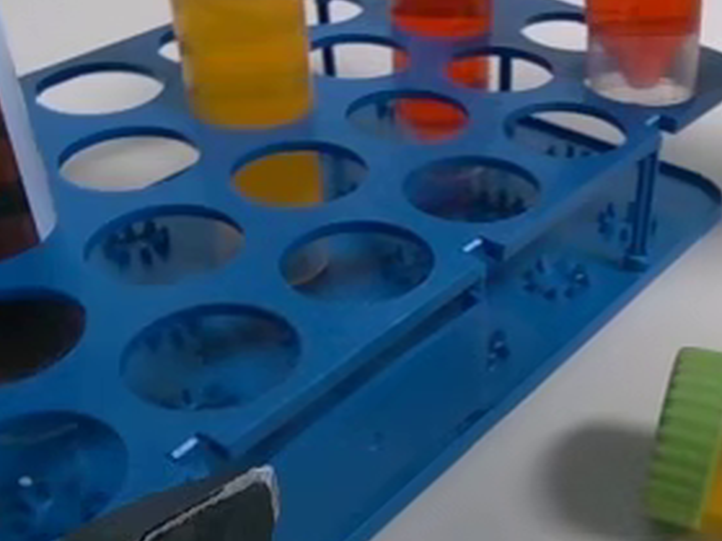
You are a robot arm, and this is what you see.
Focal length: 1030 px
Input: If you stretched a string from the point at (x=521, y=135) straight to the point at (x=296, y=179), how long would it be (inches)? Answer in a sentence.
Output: The point at (x=521, y=135) and the point at (x=296, y=179) are 2.3 in apart.
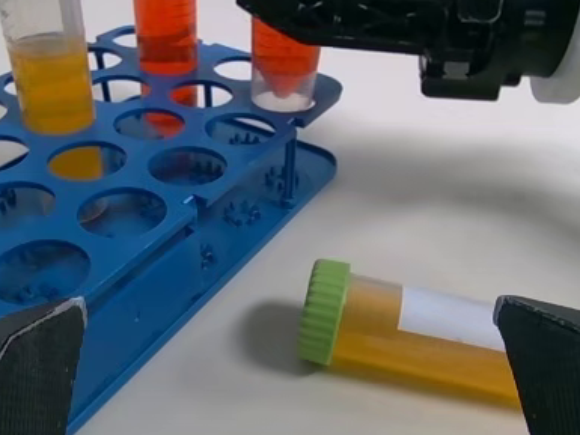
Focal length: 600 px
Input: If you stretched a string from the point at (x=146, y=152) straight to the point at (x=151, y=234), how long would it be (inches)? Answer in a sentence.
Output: The point at (x=146, y=152) and the point at (x=151, y=234) are 2.1 in apart.
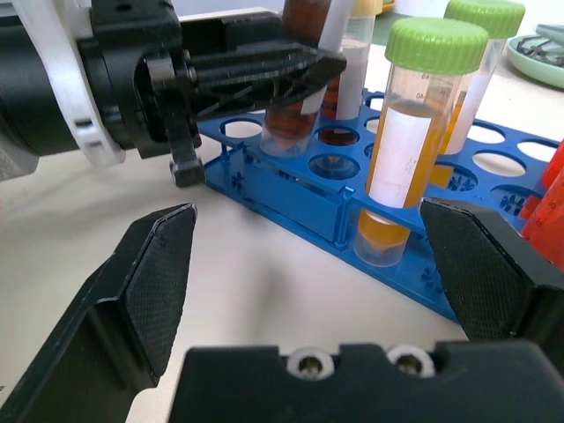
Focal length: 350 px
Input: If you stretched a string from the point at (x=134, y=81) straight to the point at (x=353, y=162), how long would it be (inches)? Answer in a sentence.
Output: The point at (x=134, y=81) and the point at (x=353, y=162) are 4.7 in apart.
